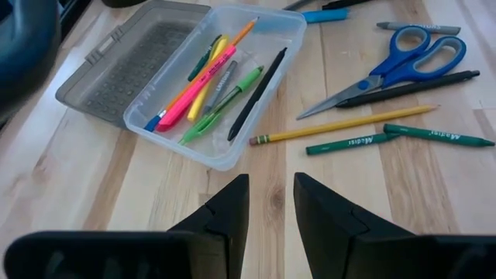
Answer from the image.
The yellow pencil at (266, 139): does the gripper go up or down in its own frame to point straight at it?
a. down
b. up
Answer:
a
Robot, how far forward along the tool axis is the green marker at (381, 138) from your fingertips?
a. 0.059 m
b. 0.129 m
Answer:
b
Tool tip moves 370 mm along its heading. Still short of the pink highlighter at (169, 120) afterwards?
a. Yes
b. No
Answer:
b
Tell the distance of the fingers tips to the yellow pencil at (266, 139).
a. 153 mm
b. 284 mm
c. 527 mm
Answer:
a
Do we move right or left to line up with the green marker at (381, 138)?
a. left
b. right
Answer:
b
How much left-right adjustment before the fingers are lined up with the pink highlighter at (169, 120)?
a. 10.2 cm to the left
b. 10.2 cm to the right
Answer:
a
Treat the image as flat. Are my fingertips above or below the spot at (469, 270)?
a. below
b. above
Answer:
b
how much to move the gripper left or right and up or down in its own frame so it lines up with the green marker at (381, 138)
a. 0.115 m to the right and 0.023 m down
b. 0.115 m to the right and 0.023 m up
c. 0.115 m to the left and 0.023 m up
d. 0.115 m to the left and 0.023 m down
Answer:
a
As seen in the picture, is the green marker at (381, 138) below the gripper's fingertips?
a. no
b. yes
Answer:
a
